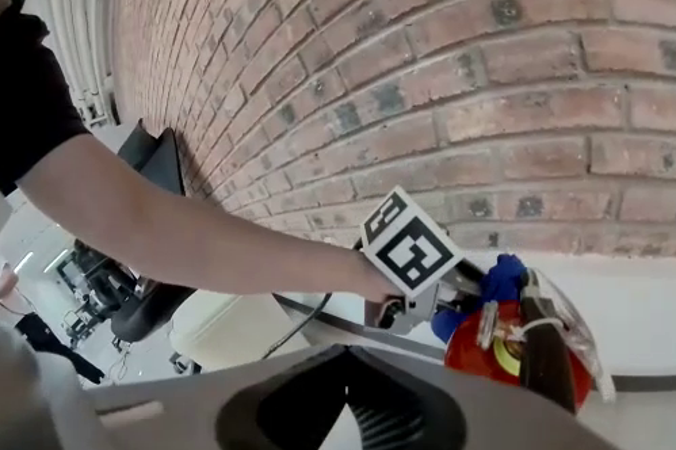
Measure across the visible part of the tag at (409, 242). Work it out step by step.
Physical span ≈ 6.5 cm
Edge pixels: (381, 271), (432, 219)
Apparent span = √((432 - 381)² + (271 - 219)²) = 73 px
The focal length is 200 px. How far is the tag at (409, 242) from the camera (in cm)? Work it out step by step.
Depth = focal length × physical span / apparent span = 200 × 6.5 / 73 = 17.8 cm
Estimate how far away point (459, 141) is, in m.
0.239
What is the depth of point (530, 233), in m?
0.248
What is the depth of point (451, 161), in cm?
26.2
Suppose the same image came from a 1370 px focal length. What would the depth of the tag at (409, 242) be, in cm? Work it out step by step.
Depth = focal length × physical span / apparent span = 1370 × 6.5 / 73 = 122.0 cm
